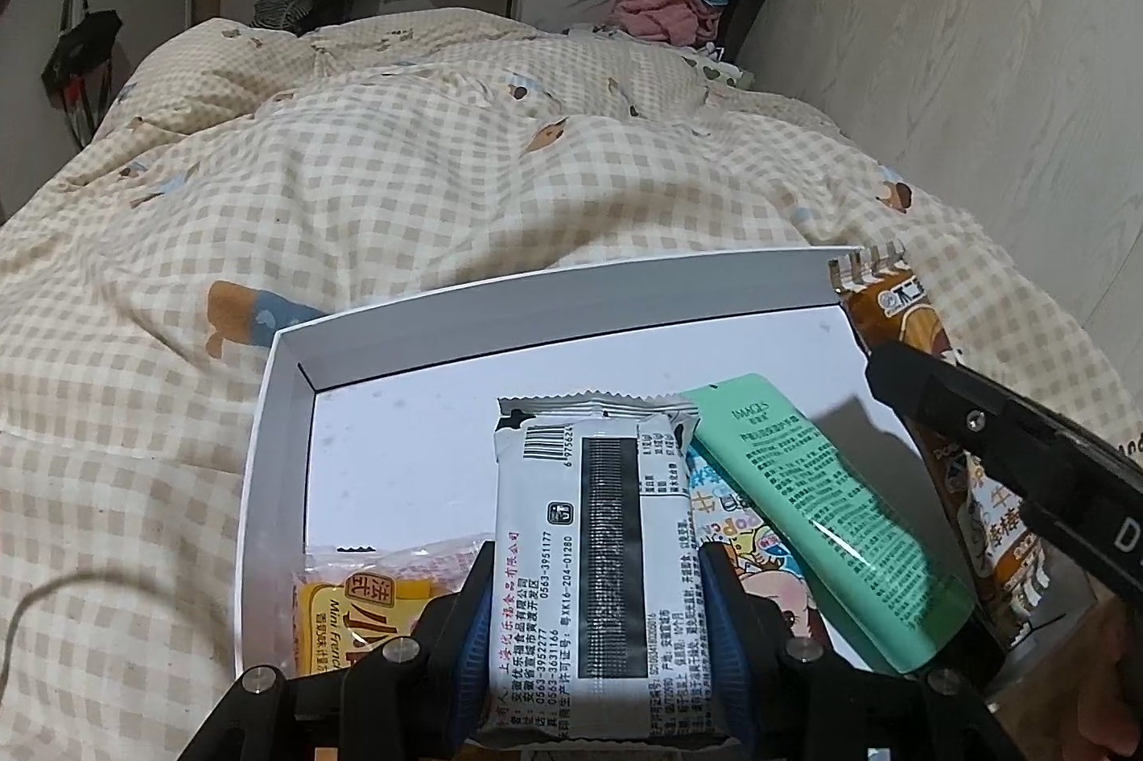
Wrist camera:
Is it correct to say that the white wrapper sits nearer to the camera than the green tube? Return JSON.
Answer: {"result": "yes"}
Scanning the photo from top to bottom, do you reach the white wrapper after the green tube? Return JSON.
Answer: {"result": "yes"}
If a vertical line is drawn on the image halfway between the white wrapper and the green tube, is the green tube to its right or left? Return JSON.
Answer: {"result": "right"}
With one ping from a sonar on the camera, would it pick up the echo off the green tube before the one off the white wrapper? Return JSON.
Answer: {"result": "no"}
Would sliding the white wrapper leftward in the image start closing the horizontal gap to the green tube? Return JSON.
Answer: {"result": "no"}
